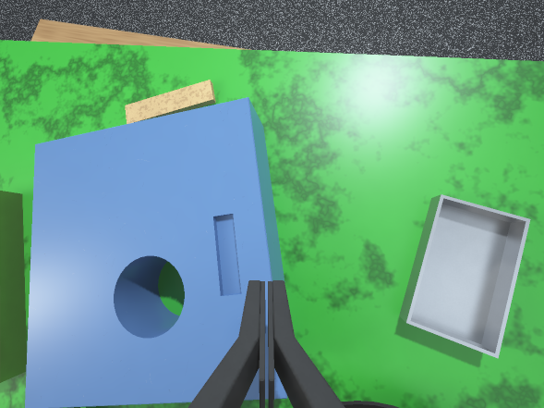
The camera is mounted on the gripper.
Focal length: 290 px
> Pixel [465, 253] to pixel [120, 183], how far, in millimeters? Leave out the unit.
204
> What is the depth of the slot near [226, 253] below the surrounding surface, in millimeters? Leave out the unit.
4
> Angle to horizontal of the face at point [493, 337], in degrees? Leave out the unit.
89
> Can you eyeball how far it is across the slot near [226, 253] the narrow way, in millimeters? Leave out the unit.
11
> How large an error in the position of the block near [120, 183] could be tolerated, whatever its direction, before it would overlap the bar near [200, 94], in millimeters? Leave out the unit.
22
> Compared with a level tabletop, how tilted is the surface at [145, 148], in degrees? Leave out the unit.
0
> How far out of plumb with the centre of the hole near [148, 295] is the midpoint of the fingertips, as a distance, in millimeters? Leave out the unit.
70
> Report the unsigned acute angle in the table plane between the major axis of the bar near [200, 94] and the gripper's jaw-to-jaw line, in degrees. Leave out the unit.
11
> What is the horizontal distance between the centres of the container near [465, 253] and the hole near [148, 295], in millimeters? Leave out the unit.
167
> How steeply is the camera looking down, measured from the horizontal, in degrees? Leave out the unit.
78
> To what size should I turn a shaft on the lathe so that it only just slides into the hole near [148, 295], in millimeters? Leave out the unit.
42
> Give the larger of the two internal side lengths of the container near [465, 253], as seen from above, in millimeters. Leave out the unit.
69
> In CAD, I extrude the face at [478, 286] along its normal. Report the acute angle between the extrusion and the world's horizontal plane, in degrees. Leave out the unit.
90
